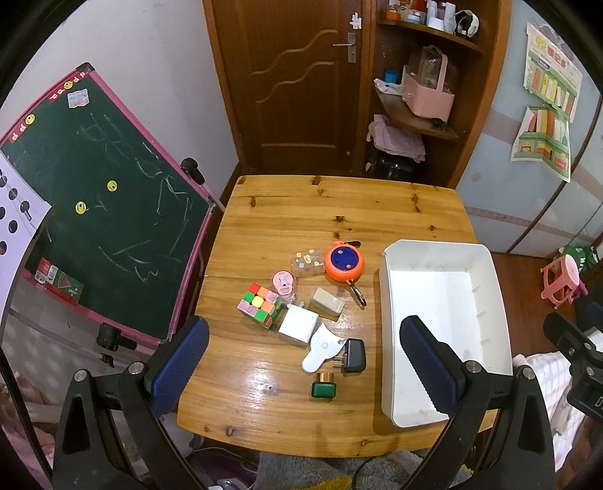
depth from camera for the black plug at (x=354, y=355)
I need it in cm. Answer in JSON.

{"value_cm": 34.2}

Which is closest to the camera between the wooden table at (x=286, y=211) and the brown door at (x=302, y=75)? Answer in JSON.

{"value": "wooden table"}

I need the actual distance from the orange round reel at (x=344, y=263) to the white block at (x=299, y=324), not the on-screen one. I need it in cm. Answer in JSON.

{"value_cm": 14.0}

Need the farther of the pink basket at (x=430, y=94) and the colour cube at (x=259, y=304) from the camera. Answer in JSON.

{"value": "pink basket"}

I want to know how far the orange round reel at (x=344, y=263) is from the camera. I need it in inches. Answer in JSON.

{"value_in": 16.7}

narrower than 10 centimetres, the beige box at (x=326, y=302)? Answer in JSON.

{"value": true}

